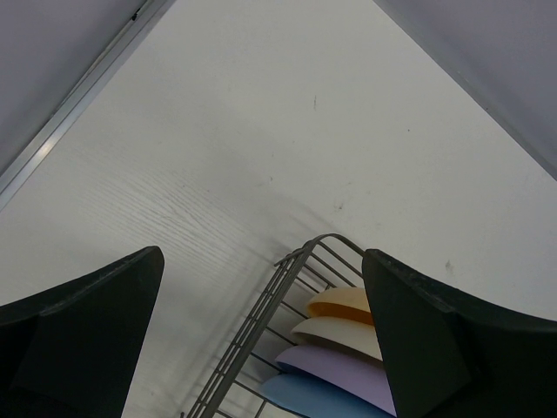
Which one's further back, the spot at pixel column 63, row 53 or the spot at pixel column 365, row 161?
the spot at pixel column 365, row 161
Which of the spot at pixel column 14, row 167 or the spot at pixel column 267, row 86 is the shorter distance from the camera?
the spot at pixel column 14, row 167
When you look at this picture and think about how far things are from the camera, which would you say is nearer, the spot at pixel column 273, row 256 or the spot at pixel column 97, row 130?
the spot at pixel column 97, row 130
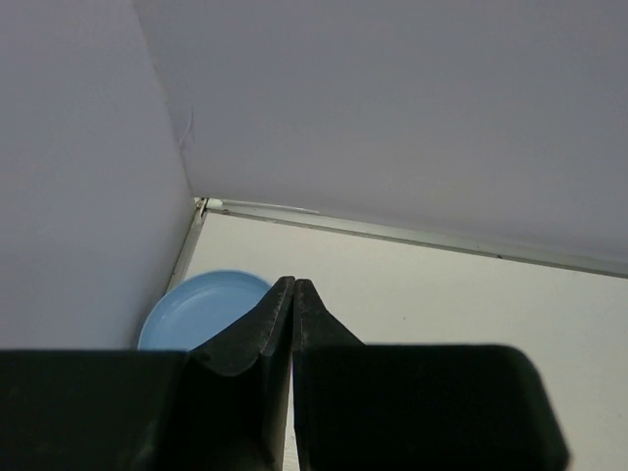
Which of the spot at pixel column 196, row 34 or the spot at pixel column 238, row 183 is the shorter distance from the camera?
the spot at pixel column 196, row 34
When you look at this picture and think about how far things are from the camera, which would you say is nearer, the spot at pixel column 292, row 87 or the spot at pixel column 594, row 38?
the spot at pixel column 594, row 38
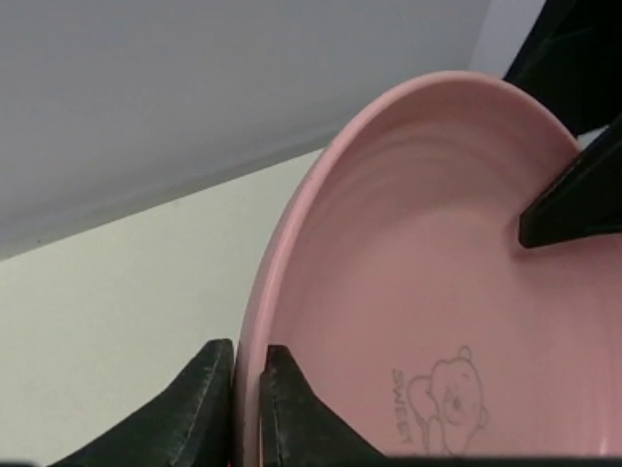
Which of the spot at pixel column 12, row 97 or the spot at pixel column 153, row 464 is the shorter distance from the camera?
the spot at pixel column 153, row 464
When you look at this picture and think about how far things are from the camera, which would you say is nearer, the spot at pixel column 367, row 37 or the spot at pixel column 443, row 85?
the spot at pixel column 443, row 85
